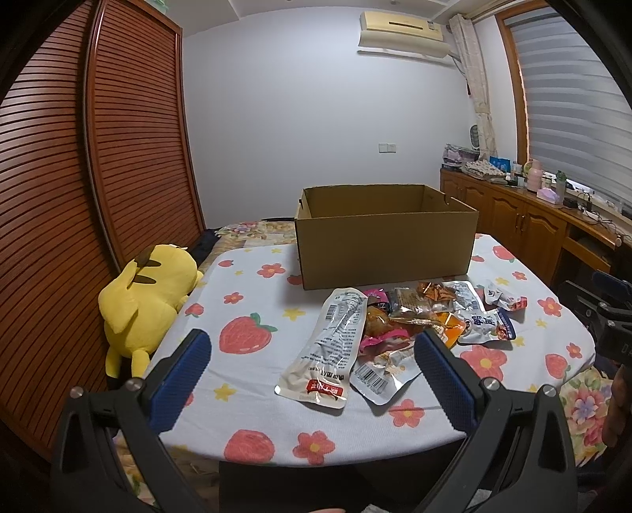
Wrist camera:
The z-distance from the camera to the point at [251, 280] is 454 millimeters.
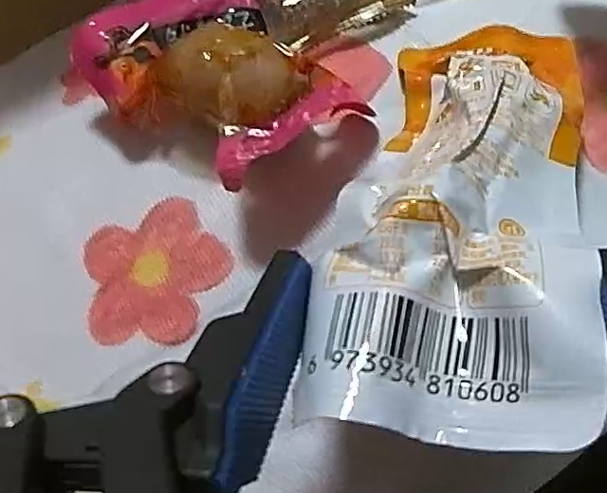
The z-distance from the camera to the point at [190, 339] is 183 millimeters.
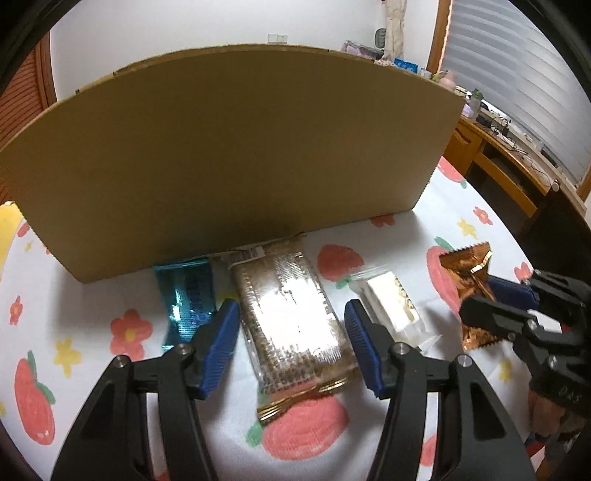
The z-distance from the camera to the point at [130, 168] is 78 millimeters.
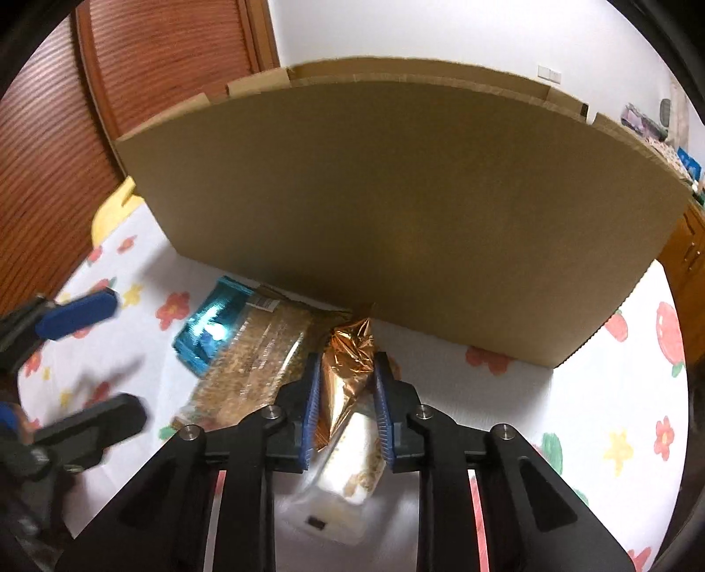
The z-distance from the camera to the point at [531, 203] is 62 millimeters.
